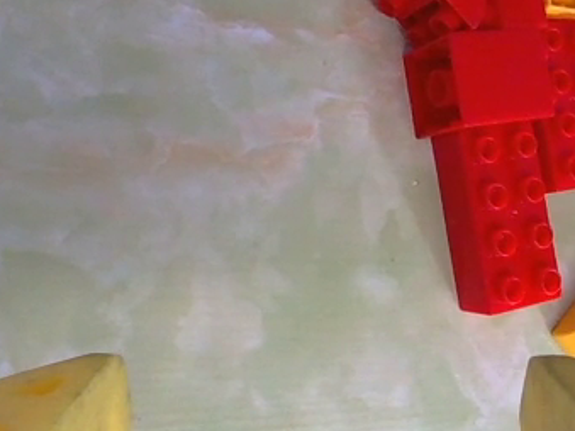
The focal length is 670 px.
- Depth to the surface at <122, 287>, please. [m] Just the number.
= 0.207
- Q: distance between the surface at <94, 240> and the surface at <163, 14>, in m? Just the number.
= 0.075
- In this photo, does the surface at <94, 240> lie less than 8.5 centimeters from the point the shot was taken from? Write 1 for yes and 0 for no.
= 0
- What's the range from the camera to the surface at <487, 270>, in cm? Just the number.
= 22.6
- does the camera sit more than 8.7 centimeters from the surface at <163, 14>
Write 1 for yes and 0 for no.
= 1
